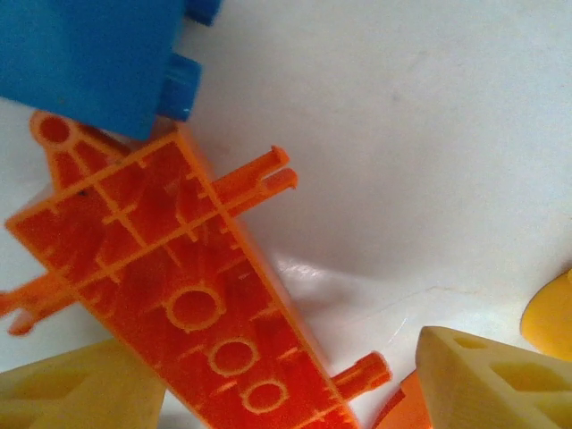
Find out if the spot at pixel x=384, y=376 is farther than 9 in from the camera nope
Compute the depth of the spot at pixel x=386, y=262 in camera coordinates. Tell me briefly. Along the camera's viewing axis, the spot at pixel x=386, y=262 is 0.107 m out.
